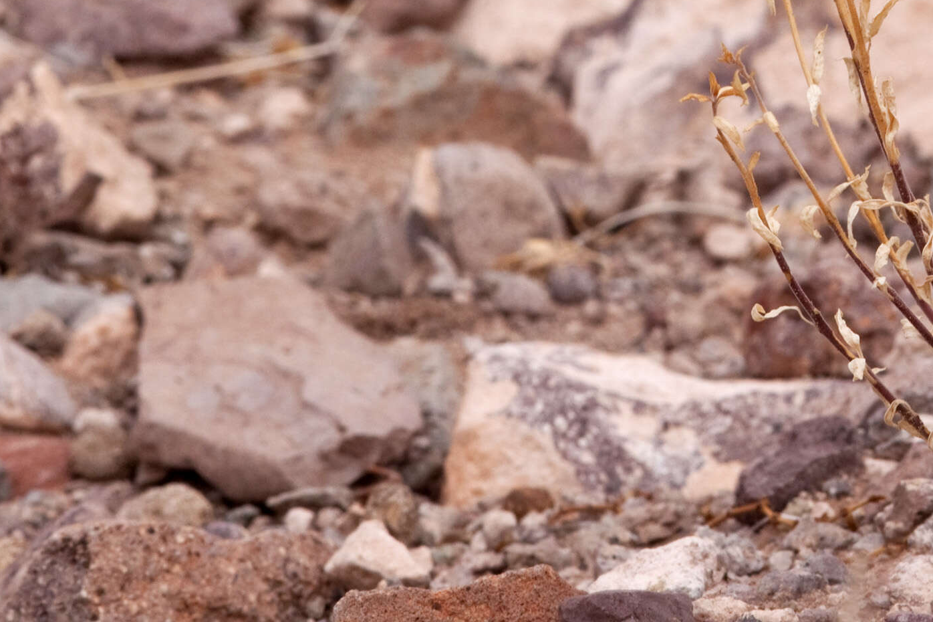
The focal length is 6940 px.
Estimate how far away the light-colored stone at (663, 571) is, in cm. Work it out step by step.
Endpoints: (600, 575), (719, 581)
Actual span ≈ 3.4 cm
Span in pixels = sqrt((719 - 600)^2 + (581 - 575)^2) = 119 px
Distance from the camera = focal length * actual span / span in pixels = 6940 * 3.4 / 119 = 198.3 cm
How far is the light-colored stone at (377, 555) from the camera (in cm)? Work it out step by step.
Endpoints: (323, 568), (429, 560)
Actual span ≈ 3.0 cm
Span in pixels = sqrt((429 - 323)^2 + (568 - 560)^2) = 106 px
Distance from the camera = focal length * actual span / span in pixels = 6940 * 3.0 / 106 = 196.4 cm
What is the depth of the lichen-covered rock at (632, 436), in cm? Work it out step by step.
Endpoints: (456, 417), (867, 417)
Actual span ≈ 12.1 cm
Span in pixels = 867 - 456 = 411 px
Distance from the camera = focal length * actual span / span in pixels = 6940 * 12.1 / 411 = 204.3 cm
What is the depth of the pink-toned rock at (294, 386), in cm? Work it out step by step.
Endpoints: (137, 410), (419, 408)
Actual span ≈ 8.3 cm
Span in pixels = sqrt((419 - 137)^2 + (410 - 408)^2) = 282 px
Distance from the camera = focal length * actual span / span in pixels = 6940 * 8.3 / 282 = 204.3 cm
